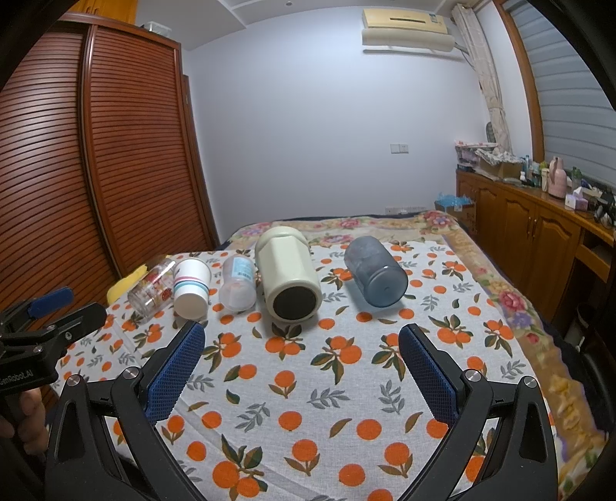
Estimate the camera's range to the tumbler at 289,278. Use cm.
26.6 centimetres
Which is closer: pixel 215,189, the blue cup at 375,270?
the blue cup at 375,270
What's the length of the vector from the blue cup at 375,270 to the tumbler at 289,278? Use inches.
4.2 inches
